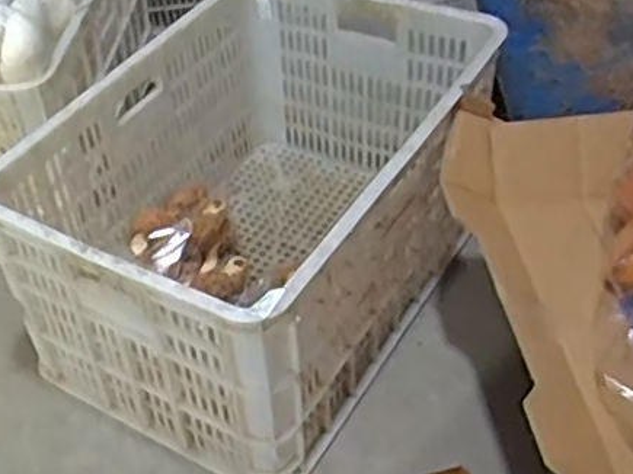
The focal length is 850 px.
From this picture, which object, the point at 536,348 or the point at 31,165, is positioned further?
the point at 31,165

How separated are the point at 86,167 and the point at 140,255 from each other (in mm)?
167

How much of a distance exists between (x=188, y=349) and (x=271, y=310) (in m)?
0.147

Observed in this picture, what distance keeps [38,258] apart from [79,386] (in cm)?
24.7

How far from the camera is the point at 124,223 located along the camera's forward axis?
3.974 feet

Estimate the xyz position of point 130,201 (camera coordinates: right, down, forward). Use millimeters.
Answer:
(-271, -52, 1216)

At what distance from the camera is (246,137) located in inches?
58.14

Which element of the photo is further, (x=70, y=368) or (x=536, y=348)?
(x=70, y=368)

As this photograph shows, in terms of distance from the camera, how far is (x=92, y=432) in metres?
1.083

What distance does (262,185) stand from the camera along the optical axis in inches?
58.77

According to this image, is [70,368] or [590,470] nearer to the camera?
[590,470]

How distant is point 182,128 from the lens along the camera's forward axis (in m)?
1.291

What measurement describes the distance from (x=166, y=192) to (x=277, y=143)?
0.298 meters

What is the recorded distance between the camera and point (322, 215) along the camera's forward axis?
4.668 feet

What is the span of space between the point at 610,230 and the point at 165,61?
0.647 metres

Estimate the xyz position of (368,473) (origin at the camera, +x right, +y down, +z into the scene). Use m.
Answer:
(0.063, 0.289, 1.045)

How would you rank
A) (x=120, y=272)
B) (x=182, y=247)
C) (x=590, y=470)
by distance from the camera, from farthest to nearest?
1. (x=182, y=247)
2. (x=120, y=272)
3. (x=590, y=470)

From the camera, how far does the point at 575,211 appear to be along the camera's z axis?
1.071 meters

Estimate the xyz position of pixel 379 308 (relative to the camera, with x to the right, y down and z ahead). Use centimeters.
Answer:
(7.7, 9.0, 107.1)

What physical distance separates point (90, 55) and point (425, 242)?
0.589 metres

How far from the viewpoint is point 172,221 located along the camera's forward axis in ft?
4.167

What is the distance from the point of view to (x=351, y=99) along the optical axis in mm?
1431

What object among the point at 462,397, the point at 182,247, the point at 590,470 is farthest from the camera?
the point at 182,247
